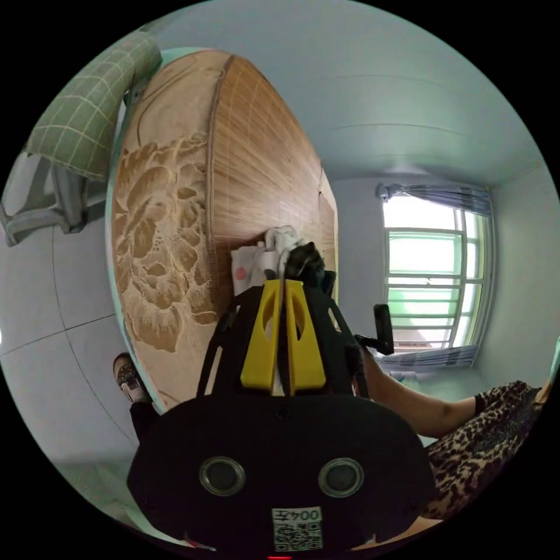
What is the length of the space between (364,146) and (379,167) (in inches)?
21.56

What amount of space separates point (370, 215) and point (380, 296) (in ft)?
4.185

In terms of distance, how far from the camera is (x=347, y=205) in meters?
2.277

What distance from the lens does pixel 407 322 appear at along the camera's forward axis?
242.0 cm

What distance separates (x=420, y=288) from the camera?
2168 millimetres

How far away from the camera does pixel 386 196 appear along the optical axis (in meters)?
1.983

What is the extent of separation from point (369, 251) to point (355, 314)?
1.077 meters

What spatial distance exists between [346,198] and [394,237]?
0.982 meters

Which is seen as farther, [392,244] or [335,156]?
[392,244]

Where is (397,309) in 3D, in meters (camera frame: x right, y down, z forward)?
(1.985, 0.418, 2.449)

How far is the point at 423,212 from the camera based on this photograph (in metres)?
1.834

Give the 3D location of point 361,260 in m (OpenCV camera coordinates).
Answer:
(1.227, -0.389, 2.391)

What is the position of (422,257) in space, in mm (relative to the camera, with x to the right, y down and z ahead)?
(2228, -444, 2057)

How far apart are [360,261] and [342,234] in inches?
19.41

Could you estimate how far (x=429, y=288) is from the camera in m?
2.084

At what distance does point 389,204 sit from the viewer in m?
2.058

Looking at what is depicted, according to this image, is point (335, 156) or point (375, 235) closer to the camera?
point (335, 156)

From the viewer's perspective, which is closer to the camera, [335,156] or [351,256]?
[335,156]

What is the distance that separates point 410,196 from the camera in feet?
6.142

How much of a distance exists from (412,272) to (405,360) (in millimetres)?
1694

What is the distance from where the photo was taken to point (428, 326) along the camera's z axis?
2.235 meters
